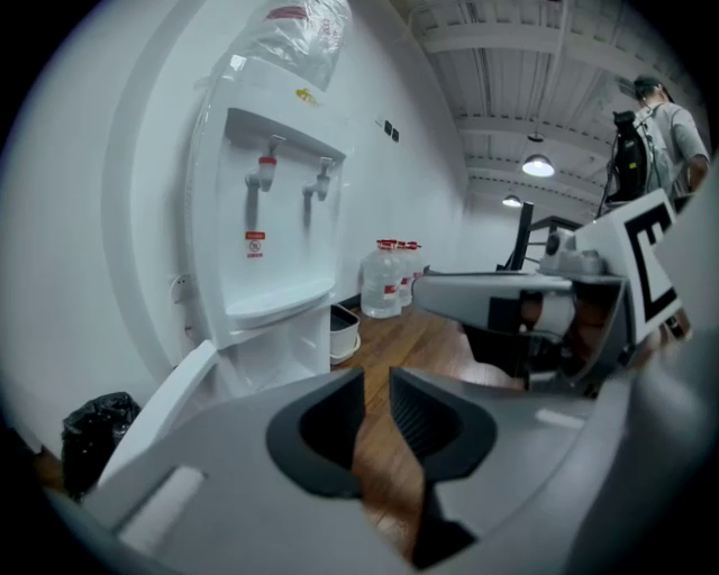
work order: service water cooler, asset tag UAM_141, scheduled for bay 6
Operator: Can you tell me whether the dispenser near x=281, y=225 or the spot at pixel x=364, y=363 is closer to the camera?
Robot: The dispenser near x=281, y=225.
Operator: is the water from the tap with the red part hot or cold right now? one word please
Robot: unknown
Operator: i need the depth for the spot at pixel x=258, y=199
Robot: 8.9 in.
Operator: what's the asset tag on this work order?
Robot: UAM_141
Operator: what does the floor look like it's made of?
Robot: it looks like brown wood planks.
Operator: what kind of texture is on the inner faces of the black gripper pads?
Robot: fine ridges
